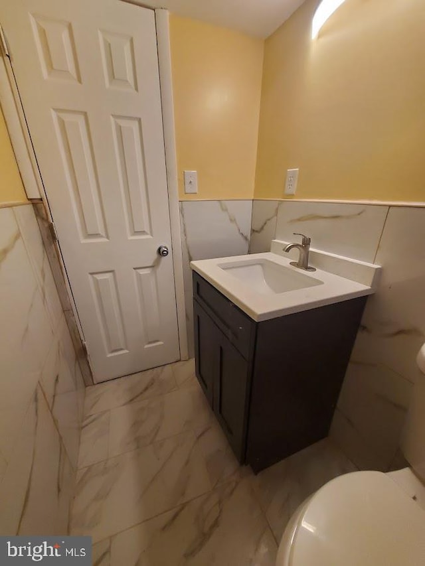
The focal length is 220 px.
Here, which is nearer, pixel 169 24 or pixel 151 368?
pixel 169 24

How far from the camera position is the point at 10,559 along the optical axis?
0.51 m

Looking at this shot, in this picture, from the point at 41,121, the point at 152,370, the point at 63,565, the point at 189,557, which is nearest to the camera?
the point at 63,565

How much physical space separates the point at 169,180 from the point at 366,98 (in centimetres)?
92

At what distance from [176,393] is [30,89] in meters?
1.70

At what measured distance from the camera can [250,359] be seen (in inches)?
29.5

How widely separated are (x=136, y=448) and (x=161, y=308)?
77cm

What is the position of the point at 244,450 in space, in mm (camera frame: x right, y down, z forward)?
(133, 708, 937)

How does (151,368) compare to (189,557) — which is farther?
(151,368)

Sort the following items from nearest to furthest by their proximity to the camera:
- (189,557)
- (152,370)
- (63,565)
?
(63,565)
(189,557)
(152,370)

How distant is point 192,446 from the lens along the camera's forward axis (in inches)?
44.4

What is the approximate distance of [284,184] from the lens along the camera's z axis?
1222 mm

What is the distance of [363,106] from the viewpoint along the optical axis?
82 centimetres

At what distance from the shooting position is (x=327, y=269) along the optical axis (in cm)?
102

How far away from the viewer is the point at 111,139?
3.60ft

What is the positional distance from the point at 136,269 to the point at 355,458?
4.90ft

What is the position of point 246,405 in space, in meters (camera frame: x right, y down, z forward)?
(0.13, 0.46, 0.83)

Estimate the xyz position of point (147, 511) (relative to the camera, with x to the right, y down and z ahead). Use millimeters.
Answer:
(-262, 926, 897)

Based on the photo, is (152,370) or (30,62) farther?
(152,370)

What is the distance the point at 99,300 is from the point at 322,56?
5.30ft

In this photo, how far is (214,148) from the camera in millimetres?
1302

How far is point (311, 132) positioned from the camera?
3.38 feet

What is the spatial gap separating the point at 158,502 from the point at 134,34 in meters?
2.04
